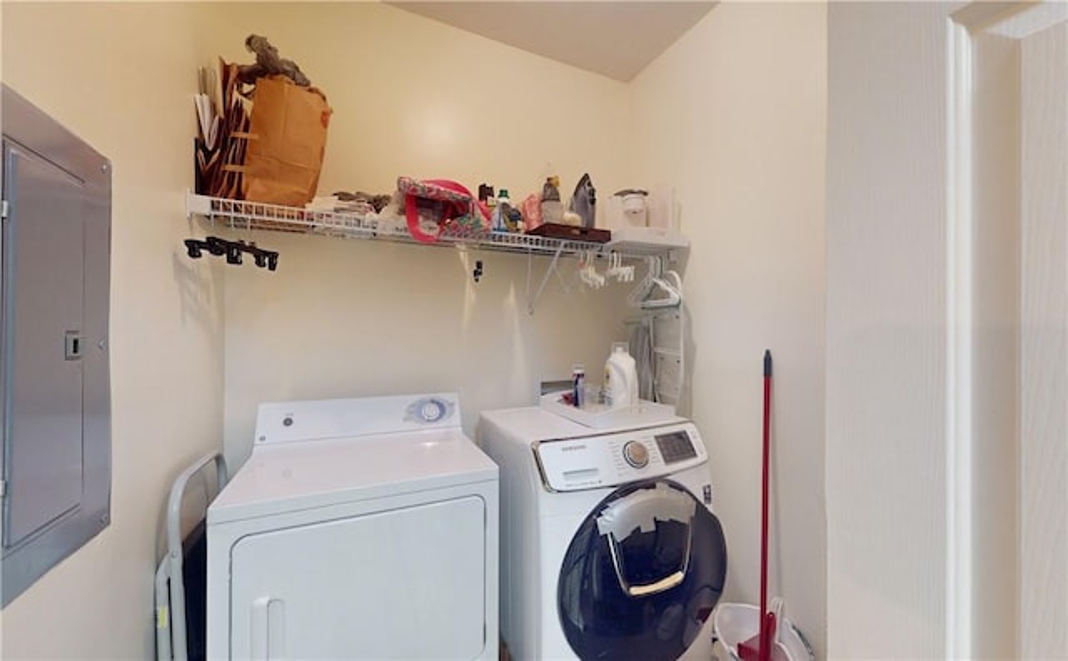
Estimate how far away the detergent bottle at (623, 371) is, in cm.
167.8
